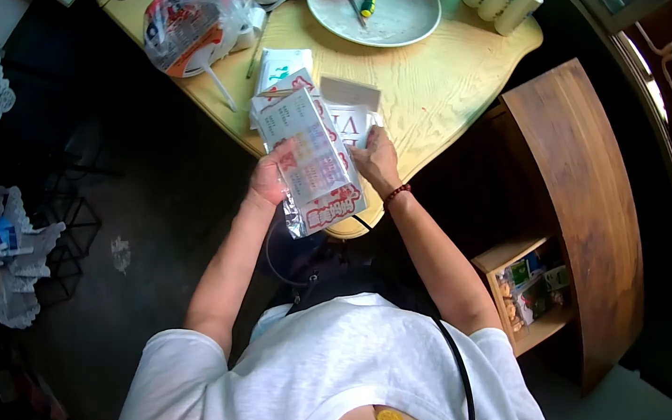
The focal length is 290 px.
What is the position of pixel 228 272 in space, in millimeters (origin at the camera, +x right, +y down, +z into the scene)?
(-149, 87, 379)

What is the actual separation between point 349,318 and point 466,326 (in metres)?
0.150

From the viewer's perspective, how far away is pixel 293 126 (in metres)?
0.444

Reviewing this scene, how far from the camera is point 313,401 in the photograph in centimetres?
18.2

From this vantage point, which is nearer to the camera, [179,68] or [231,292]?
[231,292]

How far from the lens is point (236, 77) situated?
582 mm

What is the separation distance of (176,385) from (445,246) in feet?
1.100

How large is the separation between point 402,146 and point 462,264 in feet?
1.018

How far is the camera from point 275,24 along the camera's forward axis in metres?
0.578

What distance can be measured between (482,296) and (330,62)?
535 millimetres

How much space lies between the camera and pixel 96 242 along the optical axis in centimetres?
137.1

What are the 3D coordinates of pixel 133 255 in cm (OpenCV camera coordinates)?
(-116.7, 25.1, 136.9)

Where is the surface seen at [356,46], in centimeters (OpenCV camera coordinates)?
(5.1, -36.0, 57.1)

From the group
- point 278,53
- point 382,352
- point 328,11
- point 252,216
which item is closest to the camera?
point 382,352

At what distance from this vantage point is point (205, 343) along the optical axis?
0.268 metres

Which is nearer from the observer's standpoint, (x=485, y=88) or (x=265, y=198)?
(x=265, y=198)

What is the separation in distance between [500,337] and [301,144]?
38.1 cm

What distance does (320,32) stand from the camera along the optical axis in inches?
22.52

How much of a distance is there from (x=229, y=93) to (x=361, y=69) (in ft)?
0.960

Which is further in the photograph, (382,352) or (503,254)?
(503,254)

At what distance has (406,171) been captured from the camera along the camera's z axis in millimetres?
581

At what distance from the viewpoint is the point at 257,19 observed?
54.4cm

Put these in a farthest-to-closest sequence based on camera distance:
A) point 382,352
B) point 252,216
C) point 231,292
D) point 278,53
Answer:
point 278,53
point 252,216
point 231,292
point 382,352
